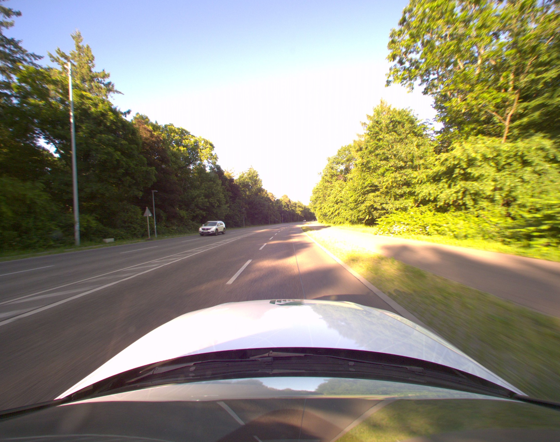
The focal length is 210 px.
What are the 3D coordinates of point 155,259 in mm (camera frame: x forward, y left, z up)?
(8771, 5369, -1634)

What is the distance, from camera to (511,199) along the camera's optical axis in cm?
1131

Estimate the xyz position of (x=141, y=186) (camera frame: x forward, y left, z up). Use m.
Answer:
(22.80, 15.48, 3.58)

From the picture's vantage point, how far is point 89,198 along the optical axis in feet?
62.4

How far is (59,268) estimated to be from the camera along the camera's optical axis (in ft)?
23.9

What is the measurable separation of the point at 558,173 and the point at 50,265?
24459 millimetres

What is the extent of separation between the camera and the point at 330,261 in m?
7.59

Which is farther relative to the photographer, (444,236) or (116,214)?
(116,214)

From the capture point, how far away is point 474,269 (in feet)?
18.6

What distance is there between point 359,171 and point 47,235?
27.3 meters

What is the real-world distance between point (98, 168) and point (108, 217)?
5859 millimetres

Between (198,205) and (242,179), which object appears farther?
(242,179)

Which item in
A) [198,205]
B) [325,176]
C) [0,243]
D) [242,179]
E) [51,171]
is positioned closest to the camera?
[0,243]

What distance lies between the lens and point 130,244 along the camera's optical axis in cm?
1495

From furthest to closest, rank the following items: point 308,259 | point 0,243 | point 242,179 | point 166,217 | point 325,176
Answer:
1. point 242,179
2. point 325,176
3. point 166,217
4. point 0,243
5. point 308,259

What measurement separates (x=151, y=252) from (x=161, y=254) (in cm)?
120

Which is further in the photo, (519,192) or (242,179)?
(242,179)

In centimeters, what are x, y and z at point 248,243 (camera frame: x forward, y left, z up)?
(1384, 232, -158)

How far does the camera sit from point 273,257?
28.0 feet

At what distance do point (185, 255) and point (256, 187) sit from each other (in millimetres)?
64296

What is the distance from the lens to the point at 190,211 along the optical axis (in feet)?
107

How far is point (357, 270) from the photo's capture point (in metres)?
6.18

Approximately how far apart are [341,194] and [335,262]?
1340 inches
